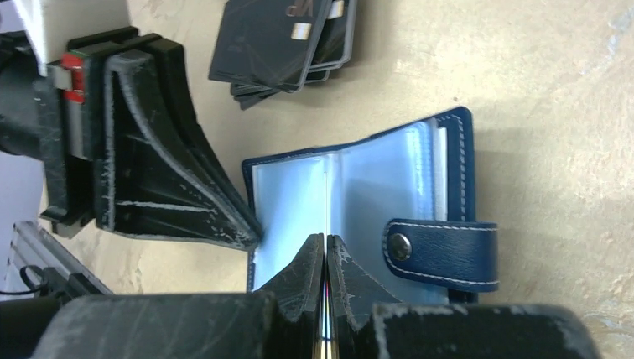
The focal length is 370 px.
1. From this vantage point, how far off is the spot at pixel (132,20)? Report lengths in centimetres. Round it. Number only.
41
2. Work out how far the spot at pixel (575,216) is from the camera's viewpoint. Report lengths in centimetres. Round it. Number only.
13
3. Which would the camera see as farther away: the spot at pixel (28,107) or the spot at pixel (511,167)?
spot at pixel (28,107)
